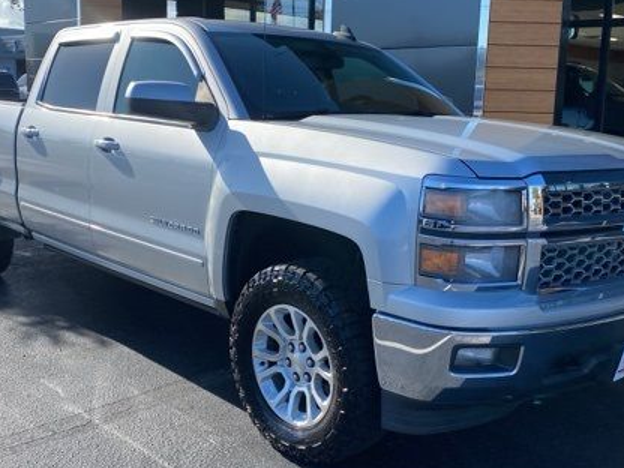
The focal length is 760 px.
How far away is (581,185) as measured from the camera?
2.97 metres

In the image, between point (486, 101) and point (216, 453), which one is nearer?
point (216, 453)

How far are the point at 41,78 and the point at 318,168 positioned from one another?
9.83 feet

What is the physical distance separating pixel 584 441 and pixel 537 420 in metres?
0.29

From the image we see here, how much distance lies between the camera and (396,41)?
29.1 feet

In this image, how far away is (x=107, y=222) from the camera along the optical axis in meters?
4.46

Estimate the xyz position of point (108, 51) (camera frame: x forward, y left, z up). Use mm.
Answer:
(4781, 1285, 1153)

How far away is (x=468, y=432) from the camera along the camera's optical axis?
389cm

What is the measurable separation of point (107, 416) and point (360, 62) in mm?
2534

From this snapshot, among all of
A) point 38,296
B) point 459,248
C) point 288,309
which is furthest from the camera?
point 38,296

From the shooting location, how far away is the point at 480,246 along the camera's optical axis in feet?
9.13

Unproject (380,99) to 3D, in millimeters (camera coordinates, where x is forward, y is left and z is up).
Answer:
(4398, -398, 784)

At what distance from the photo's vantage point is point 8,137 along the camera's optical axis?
5459 mm

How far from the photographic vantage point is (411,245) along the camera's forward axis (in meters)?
2.83

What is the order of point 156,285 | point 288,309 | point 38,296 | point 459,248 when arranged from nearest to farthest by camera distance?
point 459,248 → point 288,309 → point 156,285 → point 38,296

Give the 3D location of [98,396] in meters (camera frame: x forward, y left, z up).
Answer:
(4.08, 1.14, -0.87)

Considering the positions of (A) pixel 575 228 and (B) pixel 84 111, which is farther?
(B) pixel 84 111

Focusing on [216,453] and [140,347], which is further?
[140,347]

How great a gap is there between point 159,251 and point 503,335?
2.03m

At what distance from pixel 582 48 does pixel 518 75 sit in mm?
1122

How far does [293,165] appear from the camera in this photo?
333cm

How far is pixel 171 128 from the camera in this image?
4000 millimetres

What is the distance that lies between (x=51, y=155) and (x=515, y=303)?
3.35m
